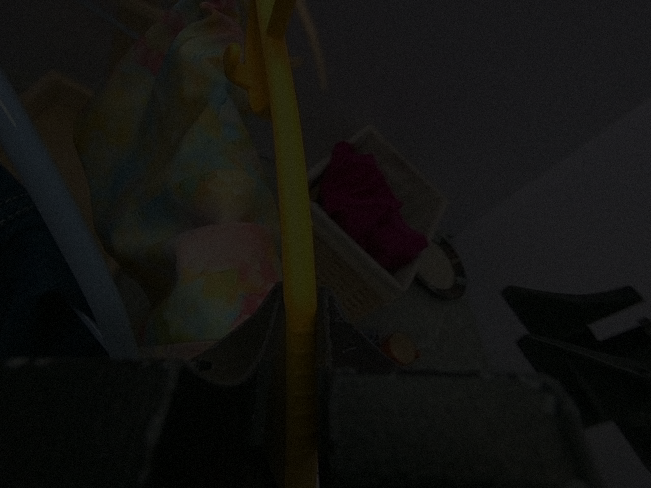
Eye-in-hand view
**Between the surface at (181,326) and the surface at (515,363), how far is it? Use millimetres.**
970 millimetres

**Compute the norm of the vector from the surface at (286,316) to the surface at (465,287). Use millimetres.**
1009 millimetres

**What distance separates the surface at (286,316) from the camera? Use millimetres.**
115 millimetres

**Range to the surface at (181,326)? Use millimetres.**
180 millimetres

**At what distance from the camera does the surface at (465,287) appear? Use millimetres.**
1045 millimetres

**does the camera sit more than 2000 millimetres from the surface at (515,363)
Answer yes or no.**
No

